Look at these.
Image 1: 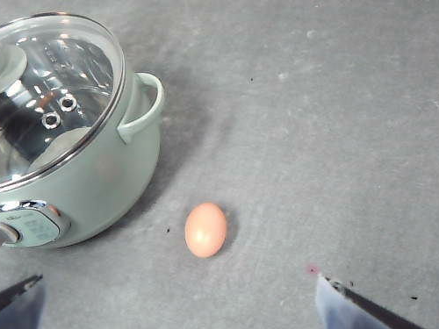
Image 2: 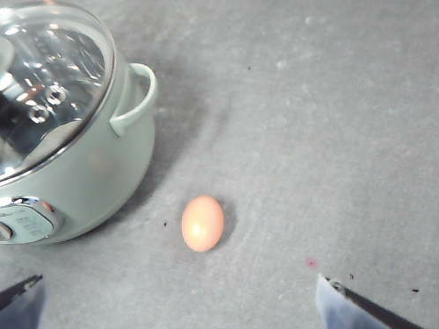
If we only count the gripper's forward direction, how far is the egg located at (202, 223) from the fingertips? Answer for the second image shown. 23.7 centimeters
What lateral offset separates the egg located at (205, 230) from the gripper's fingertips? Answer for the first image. Right by 1.5 centimeters
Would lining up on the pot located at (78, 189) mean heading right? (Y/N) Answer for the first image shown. N
